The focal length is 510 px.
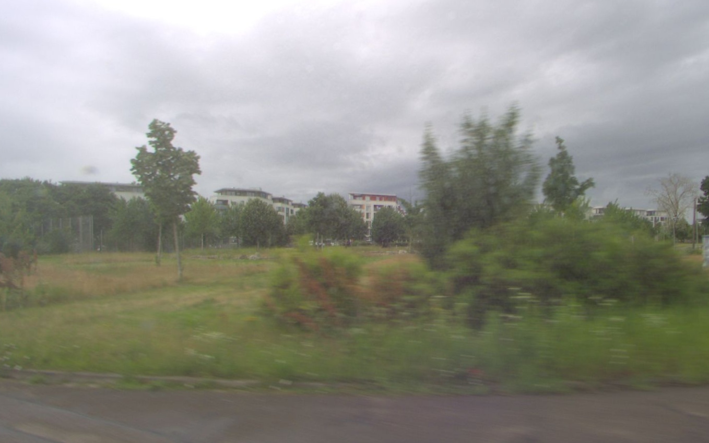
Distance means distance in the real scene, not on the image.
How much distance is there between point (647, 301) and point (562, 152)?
69.6 ft

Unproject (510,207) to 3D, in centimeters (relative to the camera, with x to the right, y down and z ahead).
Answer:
(281, -24, 899)

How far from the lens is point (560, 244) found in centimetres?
801

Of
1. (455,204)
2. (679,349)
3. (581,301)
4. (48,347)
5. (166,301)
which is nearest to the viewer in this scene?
(679,349)

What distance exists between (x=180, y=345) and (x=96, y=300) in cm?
749

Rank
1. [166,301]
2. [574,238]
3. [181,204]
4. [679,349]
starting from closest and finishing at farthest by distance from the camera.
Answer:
[679,349] < [574,238] < [166,301] < [181,204]

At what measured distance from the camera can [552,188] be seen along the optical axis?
26.5 m

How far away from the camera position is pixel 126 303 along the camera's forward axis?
1193 centimetres

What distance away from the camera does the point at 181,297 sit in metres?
12.4

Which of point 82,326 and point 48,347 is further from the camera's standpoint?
point 82,326

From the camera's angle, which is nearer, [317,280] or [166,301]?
[317,280]

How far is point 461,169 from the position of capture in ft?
30.3

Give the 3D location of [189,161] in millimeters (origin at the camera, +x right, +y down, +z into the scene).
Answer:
(-6161, -2152, 20263)

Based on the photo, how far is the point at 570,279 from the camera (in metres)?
8.56

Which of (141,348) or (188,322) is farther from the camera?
(188,322)

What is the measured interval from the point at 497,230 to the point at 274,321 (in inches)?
151

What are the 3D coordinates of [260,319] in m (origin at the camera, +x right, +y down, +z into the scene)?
(-1.42, 1.45, 8.01)

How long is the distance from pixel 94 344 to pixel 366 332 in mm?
3731

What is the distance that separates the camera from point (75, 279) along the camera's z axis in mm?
16820

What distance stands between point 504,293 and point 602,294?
1693 millimetres

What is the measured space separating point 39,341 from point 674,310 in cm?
923

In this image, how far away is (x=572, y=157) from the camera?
2748 centimetres

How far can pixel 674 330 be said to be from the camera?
20.7 ft
